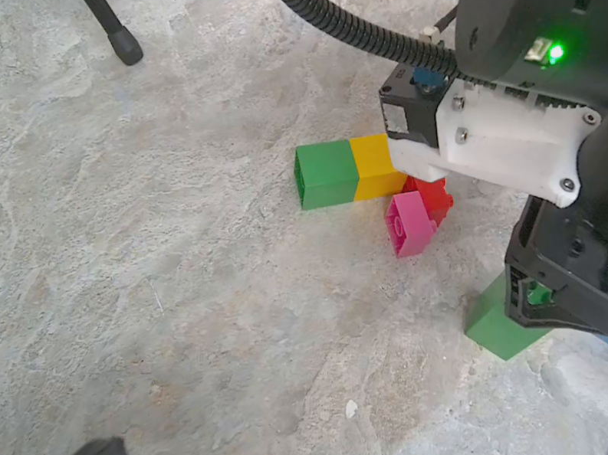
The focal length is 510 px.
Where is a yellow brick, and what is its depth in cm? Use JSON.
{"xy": [383, 181], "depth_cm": 35.8}
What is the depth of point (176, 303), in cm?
31.1
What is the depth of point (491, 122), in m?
0.228
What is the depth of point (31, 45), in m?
0.393
